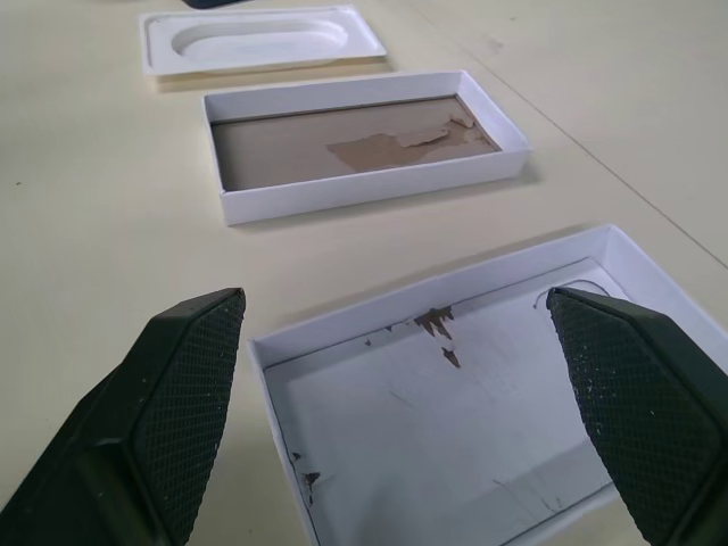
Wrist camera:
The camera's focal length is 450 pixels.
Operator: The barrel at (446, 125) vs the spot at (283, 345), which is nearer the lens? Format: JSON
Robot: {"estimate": null}
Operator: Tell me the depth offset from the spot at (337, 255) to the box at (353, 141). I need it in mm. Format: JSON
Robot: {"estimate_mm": 62}
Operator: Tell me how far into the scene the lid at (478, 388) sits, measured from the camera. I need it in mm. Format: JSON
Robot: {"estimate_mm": 189}
